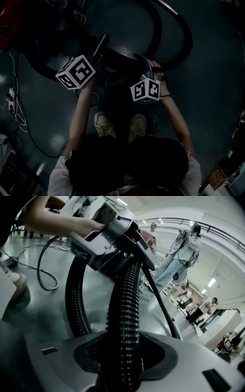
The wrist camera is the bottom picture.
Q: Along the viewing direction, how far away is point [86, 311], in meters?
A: The depth is 0.196m.
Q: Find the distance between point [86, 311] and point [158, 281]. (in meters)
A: Somewhere around 1.134m.
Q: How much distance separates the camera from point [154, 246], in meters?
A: The depth is 0.404m.
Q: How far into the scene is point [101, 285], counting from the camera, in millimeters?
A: I'd estimate 364mm.
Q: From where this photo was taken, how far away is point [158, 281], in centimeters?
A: 102.8cm from the camera.
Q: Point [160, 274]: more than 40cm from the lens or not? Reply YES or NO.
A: YES.
